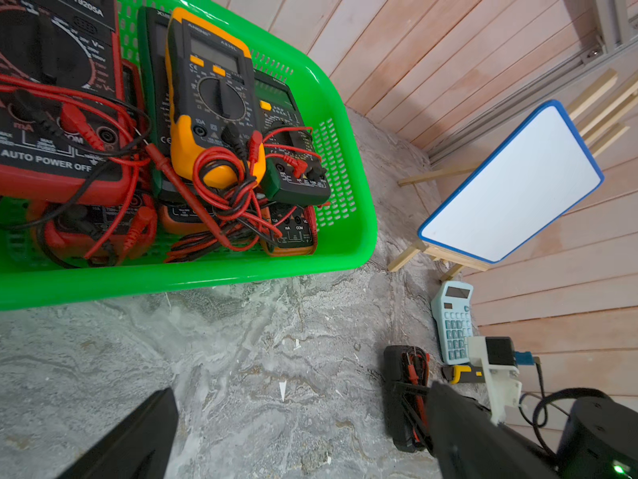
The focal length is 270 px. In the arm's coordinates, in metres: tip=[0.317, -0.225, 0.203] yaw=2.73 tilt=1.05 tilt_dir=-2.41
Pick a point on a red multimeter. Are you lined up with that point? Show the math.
Red multimeter: at (36, 40)
Spot straight below the gripper: (174, 388)
Offset right in the picture: about -0.134 m
Offset up in the picture: about 0.171 m
Picture right, in the arm's axes = (cos(yaw), sin(yaw)) = (cos(2.73), sin(2.73)) = (-0.916, 0.400)
Picture up, in the arm's axes = (-sin(yaw), cos(yaw)) = (-0.400, -0.916)
Move = offset right * picture right + offset up * picture up = -0.134 * (-0.916, 0.400) + 0.171 * (-0.400, -0.916) = (0.054, -0.210) m
New position = tip + move = (0.317, -0.225) + (0.054, -0.210) = (0.371, -0.435) m
Distance to move = sqrt(0.054^2 + (-0.210)^2) = 0.217 m
Lined up (within 0.02 m)? 0.217 >= 0.02, so no
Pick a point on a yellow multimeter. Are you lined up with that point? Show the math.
Yellow multimeter: at (209, 62)
Spot straight below the gripper: (174, 388)
Offset right in the picture: about -0.045 m, ignoring height (the point only appears right of the landing spot because of the viewpoint)
Offset up in the picture: about 0.213 m
Picture right, in the arm's axes = (cos(yaw), sin(yaw)) = (cos(2.73), sin(2.73)) = (-0.916, 0.400)
Picture up, in the arm's axes = (-sin(yaw), cos(yaw)) = (-0.400, -0.916)
Move = offset right * picture right + offset up * picture up = -0.045 * (-0.916, 0.400) + 0.213 * (-0.400, -0.916) = (-0.044, -0.213) m
New position = tip + move = (0.317, -0.225) + (-0.044, -0.213) = (0.273, -0.438) m
Distance to move = sqrt((-0.044)^2 + (-0.213)^2) = 0.217 m
Lined up (within 0.02 m)? 0.217 >= 0.02, so no
